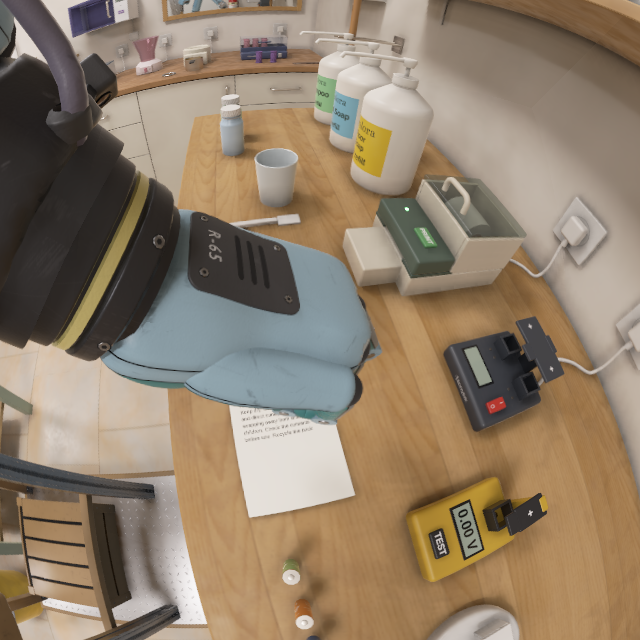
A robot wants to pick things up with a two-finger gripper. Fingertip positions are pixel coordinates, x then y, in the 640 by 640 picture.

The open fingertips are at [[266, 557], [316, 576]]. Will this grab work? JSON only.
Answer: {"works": true}

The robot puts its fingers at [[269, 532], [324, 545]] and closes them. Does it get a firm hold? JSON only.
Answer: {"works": false, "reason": "misses"}

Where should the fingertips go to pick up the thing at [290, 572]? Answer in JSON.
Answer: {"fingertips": [[270, 567], [310, 569]]}

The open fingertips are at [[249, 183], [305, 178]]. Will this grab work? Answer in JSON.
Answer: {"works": true}

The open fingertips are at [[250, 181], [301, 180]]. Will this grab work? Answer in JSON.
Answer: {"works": true}

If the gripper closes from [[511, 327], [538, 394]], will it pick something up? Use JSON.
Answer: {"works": true}

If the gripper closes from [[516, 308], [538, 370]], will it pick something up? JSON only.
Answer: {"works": false, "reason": "finger_hits_object"}

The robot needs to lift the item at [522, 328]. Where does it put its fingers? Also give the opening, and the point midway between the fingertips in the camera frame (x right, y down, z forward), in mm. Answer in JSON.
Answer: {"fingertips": [[508, 328], [545, 390]], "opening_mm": 90, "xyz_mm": [249, 47, 318]}

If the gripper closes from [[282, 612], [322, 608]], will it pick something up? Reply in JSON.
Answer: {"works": true}

